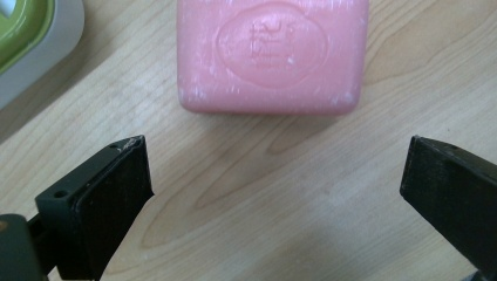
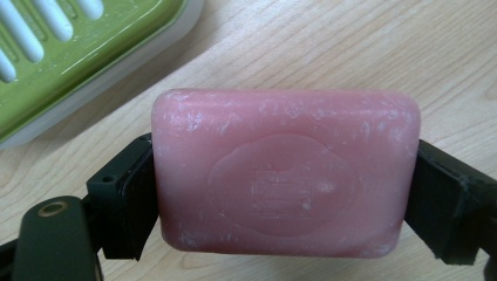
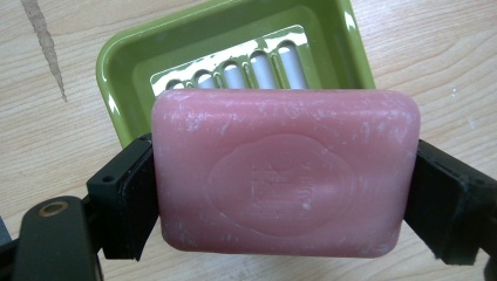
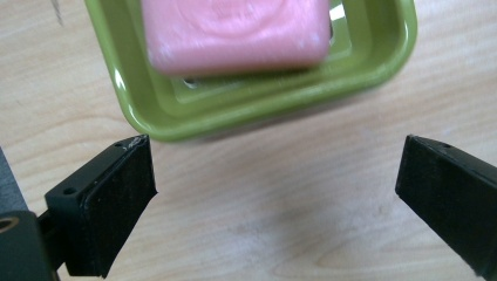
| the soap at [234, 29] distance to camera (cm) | 10 |
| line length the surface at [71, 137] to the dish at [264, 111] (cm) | 13 |
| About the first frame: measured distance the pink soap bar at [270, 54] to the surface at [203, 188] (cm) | 8 |
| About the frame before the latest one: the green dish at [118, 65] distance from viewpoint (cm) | 13 |
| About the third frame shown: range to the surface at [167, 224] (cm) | 7 |
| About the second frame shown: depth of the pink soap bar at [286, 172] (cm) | 7 |
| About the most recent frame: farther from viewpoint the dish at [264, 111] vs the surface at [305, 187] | surface at [305, 187] |
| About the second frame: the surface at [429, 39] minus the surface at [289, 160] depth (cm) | 5 |
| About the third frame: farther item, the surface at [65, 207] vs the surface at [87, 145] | surface at [87, 145] |
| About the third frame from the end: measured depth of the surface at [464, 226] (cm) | 6 |
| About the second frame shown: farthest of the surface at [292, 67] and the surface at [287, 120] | surface at [292, 67] |
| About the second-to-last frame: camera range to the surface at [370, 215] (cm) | 7 |
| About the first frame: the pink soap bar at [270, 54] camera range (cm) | 10 |
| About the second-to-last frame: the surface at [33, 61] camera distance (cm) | 16 |
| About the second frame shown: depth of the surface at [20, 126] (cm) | 10 |
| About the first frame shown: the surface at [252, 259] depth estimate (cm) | 14 |
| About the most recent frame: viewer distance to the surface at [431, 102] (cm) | 13 |
